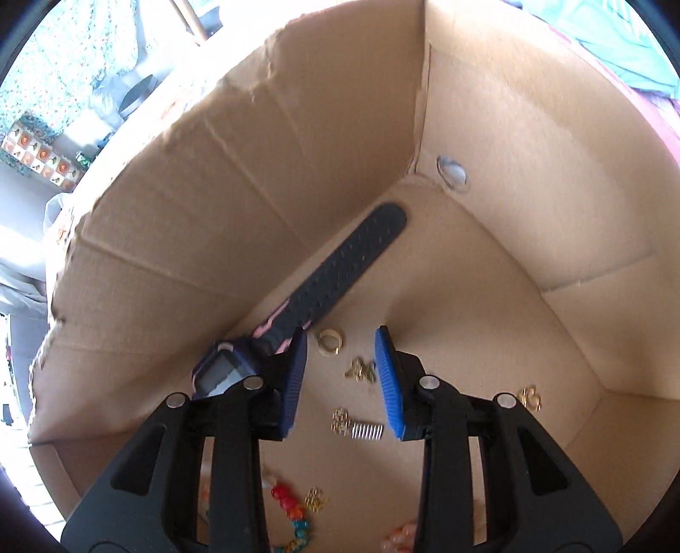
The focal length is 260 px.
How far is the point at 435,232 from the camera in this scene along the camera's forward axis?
0.149 metres

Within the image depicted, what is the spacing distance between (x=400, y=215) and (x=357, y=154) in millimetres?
50

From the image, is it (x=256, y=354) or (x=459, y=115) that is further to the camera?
(x=256, y=354)

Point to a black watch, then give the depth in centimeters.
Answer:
(323, 289), 14.4 centimeters

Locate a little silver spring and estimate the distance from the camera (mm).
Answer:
(368,431), 127 mm

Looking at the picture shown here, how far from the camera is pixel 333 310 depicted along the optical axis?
146 mm

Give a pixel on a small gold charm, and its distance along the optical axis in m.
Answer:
[361,370], 0.137 m

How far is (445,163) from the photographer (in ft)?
0.410

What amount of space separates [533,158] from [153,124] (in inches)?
15.88

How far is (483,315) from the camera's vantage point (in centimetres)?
13.4

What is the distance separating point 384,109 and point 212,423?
0.465 feet

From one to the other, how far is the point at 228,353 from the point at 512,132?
171 mm

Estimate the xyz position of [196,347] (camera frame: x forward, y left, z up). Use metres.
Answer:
(0.139, 0.090, -0.047)

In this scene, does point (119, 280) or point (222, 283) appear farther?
point (222, 283)

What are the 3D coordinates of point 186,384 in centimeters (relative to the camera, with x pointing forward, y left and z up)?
(14.7, 10.9, -8.0)

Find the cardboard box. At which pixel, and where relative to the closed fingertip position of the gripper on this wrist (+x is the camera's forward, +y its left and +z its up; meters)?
[264,179], offset (-0.037, 0.030, 0.070)

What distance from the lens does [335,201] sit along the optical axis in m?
0.134

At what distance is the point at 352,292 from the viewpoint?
0.147 metres

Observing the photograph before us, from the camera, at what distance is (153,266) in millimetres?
81

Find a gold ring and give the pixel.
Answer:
(330, 340)

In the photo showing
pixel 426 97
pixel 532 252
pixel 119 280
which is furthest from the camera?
pixel 532 252

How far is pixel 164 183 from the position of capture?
0.064 metres
